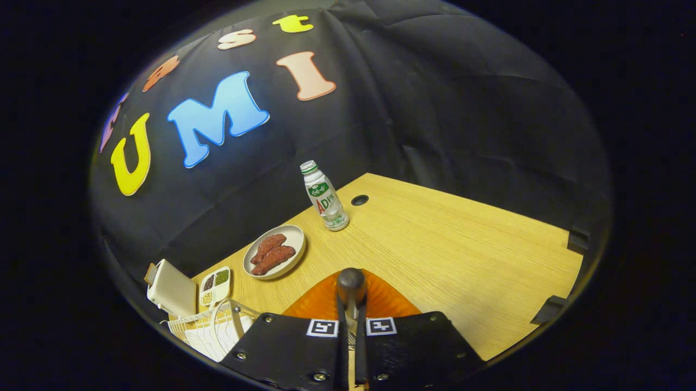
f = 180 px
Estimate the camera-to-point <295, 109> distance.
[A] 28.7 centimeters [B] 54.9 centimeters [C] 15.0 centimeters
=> B
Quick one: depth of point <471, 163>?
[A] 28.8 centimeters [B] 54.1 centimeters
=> B
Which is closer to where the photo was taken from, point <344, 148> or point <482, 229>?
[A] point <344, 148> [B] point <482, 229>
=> B
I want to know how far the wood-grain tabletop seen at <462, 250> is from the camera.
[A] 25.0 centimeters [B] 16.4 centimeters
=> A
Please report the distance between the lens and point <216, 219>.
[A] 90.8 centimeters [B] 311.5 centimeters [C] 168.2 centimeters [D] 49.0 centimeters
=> D
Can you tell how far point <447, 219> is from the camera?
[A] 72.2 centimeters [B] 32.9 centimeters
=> B
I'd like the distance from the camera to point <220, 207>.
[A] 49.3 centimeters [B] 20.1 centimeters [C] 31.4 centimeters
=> A
